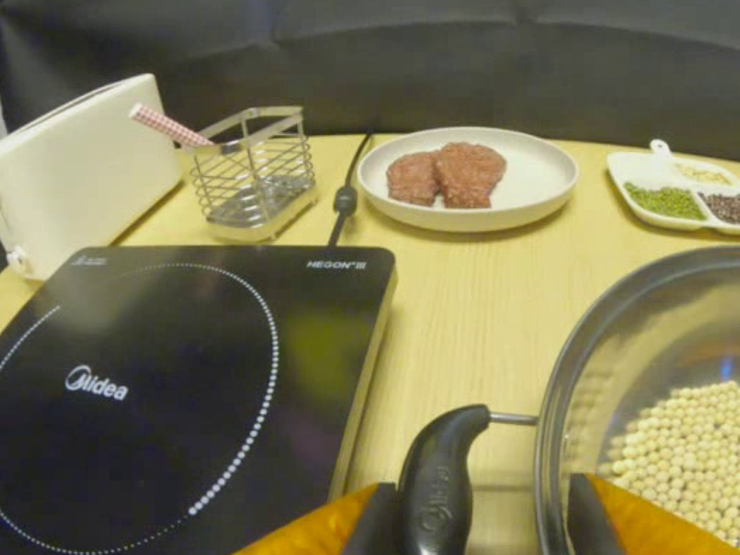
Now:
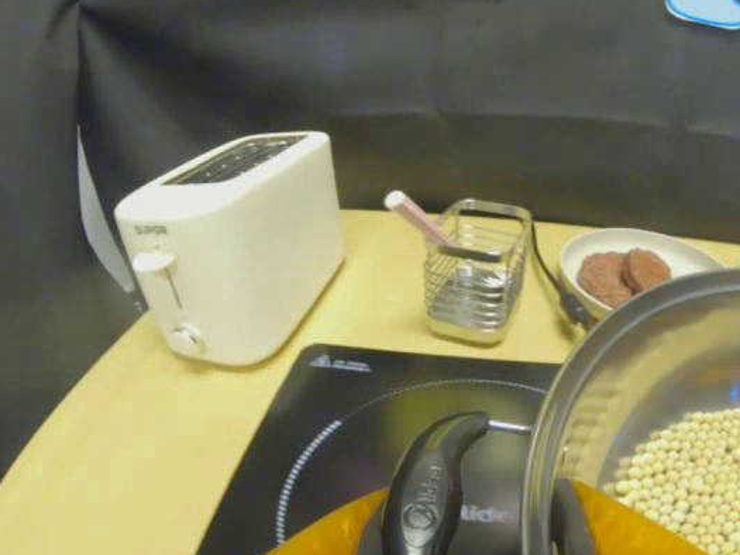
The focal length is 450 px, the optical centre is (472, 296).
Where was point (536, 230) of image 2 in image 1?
[375, 144]
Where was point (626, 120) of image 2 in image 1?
[461, 20]
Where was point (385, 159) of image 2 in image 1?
[233, 90]
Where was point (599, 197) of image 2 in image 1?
[443, 105]
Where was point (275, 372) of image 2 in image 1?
hidden
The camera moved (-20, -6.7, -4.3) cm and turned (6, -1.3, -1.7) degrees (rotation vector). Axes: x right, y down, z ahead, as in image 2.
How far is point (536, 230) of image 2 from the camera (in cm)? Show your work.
In image 1: (375, 144)
Lens distortion: too large to triangulate
Estimated depth: about 62.3 cm
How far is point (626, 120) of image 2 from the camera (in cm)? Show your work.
In image 1: (461, 20)
Lens distortion: too large to triangulate
Estimated depth: about 54.1 cm
